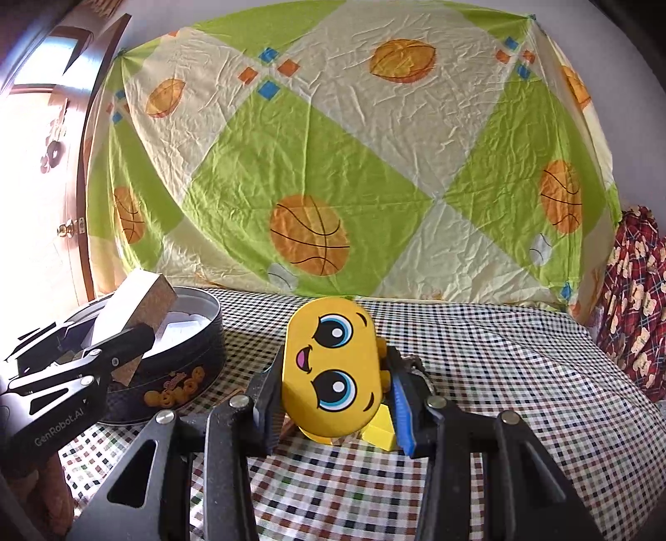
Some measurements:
Depth to the surface at (262, 228), please. -> Roughly 479 mm from the viewpoint.
Depth to the surface at (136, 417), please. -> Roughly 166 mm from the viewpoint.
Depth to the surface at (508, 229), please. -> Roughly 411 mm from the viewpoint.
Depth to the surface at (497, 194), please. -> Roughly 397 mm from the viewpoint.
Depth to the surface at (483, 429), please. -> Roughly 63 mm from the viewpoint.
Depth to the surface at (334, 152), please. -> Roughly 417 mm from the viewpoint.
